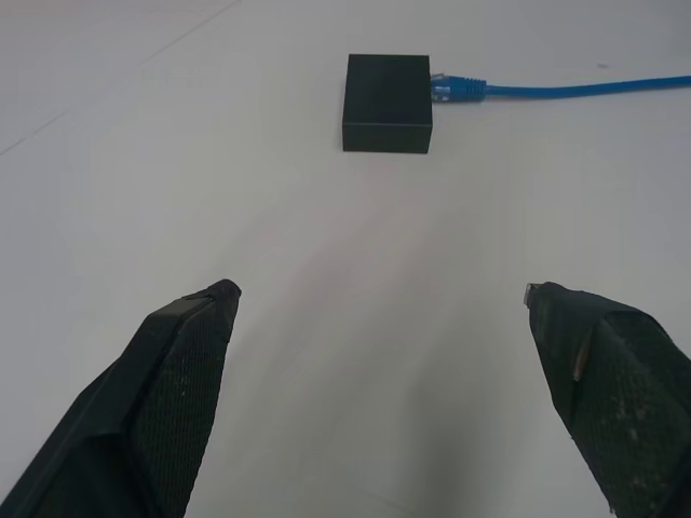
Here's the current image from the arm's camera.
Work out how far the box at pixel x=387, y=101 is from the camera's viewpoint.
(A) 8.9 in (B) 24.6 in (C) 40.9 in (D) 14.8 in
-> A
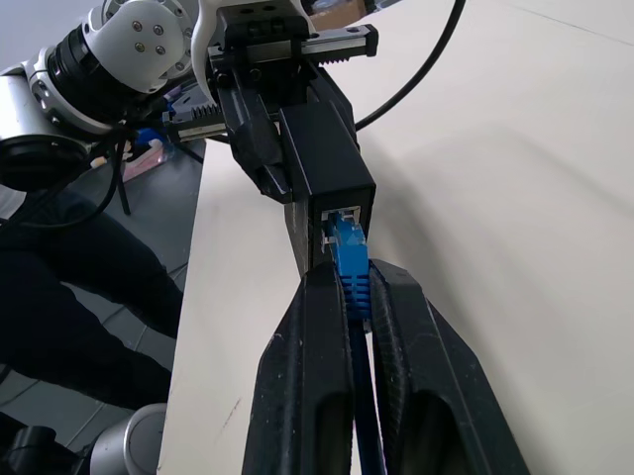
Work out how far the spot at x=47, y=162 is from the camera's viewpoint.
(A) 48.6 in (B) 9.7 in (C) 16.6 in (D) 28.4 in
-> B
